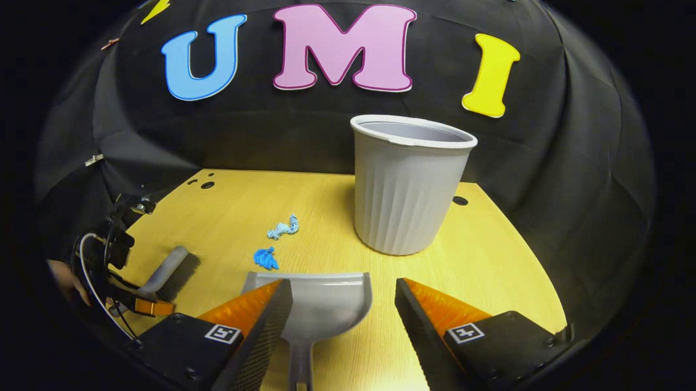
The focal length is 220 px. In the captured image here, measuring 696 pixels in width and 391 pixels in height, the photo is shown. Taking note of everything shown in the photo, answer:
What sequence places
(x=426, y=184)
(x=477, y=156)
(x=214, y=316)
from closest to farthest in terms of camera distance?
(x=214, y=316) → (x=426, y=184) → (x=477, y=156)

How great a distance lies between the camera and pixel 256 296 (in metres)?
0.114

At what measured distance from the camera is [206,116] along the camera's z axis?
19.93 inches

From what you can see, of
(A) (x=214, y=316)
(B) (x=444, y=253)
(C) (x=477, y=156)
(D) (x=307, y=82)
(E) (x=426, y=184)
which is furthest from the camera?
(C) (x=477, y=156)

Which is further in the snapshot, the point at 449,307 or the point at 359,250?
the point at 359,250

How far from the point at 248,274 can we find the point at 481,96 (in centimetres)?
70.7

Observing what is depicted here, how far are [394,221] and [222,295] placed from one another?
0.318 m

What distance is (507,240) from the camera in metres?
0.370

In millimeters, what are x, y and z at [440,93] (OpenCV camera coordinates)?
(239, -294, 438)

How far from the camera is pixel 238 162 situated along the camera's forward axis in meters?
0.634

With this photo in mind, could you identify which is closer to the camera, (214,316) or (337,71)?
(214,316)

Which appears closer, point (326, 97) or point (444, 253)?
point (444, 253)

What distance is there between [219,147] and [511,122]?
94.1 cm

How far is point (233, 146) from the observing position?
1.937ft

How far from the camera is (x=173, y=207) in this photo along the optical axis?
18.93 inches

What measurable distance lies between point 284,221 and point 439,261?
34.0 centimetres

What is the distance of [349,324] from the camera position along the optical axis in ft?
0.788

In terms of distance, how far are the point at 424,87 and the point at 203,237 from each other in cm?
67.0

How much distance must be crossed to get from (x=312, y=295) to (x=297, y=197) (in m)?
0.326

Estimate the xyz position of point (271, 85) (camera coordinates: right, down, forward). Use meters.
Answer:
(-0.197, -0.324, 0.450)

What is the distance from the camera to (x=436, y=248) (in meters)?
0.375

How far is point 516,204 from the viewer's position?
653 millimetres

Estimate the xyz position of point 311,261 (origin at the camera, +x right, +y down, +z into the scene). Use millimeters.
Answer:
(-66, 136, 356)
